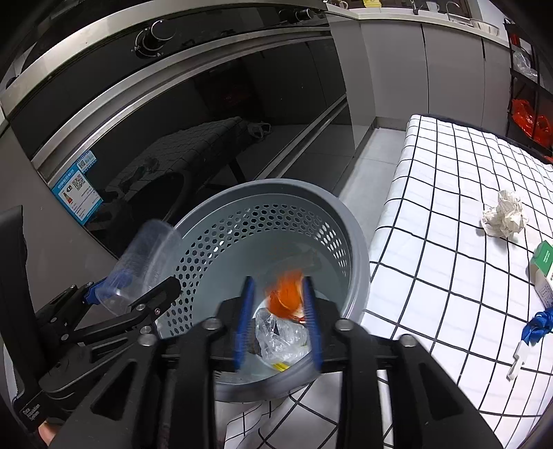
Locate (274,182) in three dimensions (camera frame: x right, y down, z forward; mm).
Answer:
(-3, -70, 273)

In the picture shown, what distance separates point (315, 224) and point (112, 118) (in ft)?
1.01

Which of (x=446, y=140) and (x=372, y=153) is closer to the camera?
(x=446, y=140)

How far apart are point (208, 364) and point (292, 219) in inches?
10.28

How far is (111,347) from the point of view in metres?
0.07

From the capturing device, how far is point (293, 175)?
0.54m

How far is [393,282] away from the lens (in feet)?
0.55

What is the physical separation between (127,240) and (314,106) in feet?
1.88

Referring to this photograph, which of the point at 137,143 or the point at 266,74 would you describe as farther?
the point at 266,74

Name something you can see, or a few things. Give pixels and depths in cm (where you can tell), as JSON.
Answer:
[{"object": "crumpled paper", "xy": [505, 214]}, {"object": "blue scrap", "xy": [537, 326]}, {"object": "grey perforated bin", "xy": [349, 235], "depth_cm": 18.5}, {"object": "cup", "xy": [145, 266]}, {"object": "orange peel", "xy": [285, 297]}, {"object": "checked tabletop", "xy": [449, 214], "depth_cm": 18.8}]

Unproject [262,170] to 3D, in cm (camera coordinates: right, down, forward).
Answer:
(-3.1, -14.0, 44.0)

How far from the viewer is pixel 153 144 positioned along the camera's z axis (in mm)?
239

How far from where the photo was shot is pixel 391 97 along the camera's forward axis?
0.93 m

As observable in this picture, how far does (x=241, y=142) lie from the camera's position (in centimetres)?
37.1

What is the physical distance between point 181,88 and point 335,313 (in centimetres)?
33.9

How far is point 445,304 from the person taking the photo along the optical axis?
0.14 m

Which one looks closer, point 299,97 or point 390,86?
point 299,97

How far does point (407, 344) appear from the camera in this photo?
6.0 centimetres
